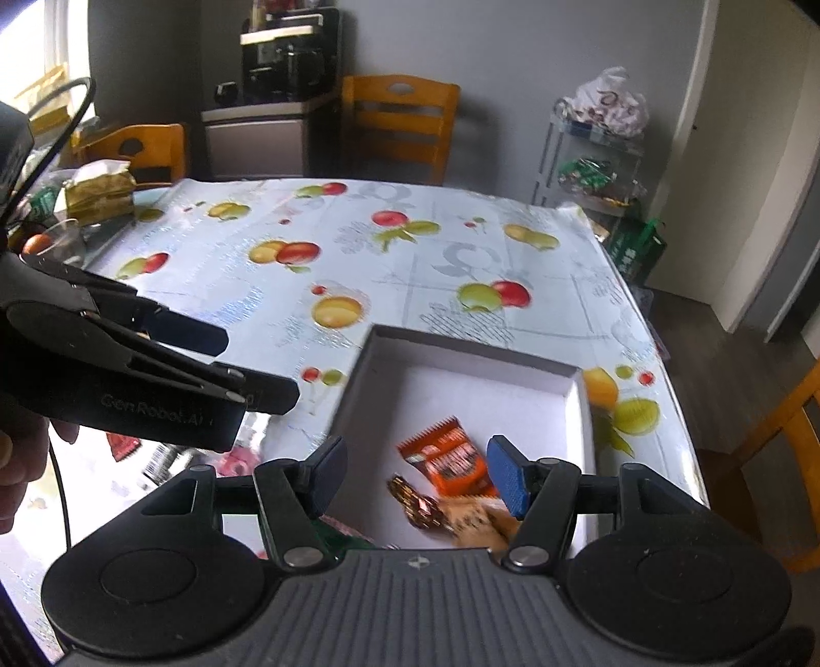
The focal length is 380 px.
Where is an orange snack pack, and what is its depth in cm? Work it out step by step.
Position in the image: (442, 450)
Opposite edges: (430, 481), (477, 449)
Apparent size = √((477 − 430)² + (481 − 449)²) = 57 px
Real size ≈ 4.3 cm
Depth = focal length × real size / apparent size = 380 × 4.3 / 57 = 28.7 cm
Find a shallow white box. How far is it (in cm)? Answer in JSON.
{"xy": [411, 380], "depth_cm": 34.3}
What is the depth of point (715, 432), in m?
1.25
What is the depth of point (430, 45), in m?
1.07
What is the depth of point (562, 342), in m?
0.40
